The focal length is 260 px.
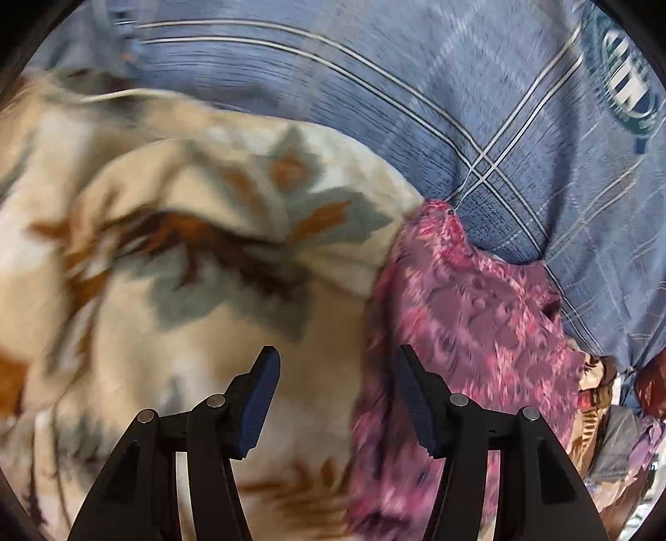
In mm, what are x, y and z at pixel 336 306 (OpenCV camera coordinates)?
(2, 19, 183)

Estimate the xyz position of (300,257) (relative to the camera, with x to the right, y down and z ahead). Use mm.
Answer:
(-22, -16, 176)

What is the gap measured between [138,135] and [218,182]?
3.23 inches

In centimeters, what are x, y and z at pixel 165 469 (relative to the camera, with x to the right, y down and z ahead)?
(-4.9, 5.6, 4.7)

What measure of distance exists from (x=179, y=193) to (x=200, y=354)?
0.342 ft

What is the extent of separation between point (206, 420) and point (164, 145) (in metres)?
0.166

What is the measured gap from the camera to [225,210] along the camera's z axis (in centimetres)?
14.5

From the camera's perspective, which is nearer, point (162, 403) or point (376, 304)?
point (162, 403)

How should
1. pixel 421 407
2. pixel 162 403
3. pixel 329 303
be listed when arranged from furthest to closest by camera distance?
pixel 329 303 > pixel 162 403 > pixel 421 407

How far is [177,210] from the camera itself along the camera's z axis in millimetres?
134

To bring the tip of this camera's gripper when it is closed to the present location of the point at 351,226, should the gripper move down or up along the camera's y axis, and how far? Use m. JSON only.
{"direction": "up", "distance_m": 0.074}

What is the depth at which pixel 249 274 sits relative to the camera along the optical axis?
0.163 meters

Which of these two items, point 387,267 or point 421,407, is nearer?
point 421,407

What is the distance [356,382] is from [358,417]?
0.026m

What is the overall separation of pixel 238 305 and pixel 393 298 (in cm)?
10.9

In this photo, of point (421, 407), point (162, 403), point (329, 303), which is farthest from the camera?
point (329, 303)

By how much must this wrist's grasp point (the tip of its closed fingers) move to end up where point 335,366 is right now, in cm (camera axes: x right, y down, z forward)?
(0.2, 2.4, 3.9)

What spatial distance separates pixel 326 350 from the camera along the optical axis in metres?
0.172

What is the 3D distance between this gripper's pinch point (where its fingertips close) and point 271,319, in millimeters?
55

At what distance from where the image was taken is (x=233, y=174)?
0.147 metres

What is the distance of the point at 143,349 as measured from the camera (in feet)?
0.413

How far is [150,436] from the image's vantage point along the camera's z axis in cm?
5.2

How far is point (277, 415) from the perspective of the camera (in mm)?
147

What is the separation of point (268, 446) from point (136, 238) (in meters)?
0.157

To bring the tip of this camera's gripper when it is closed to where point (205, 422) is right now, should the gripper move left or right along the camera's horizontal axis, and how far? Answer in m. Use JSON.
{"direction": "left", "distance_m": 0.039}

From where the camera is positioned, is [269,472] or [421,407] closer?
[421,407]

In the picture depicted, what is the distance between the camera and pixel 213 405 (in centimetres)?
7.1
